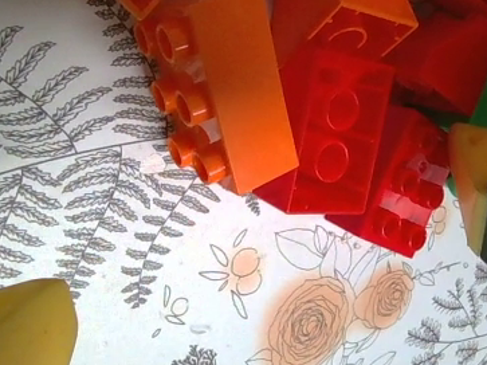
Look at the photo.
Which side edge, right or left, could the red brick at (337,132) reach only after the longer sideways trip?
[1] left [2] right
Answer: 1
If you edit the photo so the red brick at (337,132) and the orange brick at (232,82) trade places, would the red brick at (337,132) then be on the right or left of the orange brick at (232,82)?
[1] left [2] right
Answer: 1
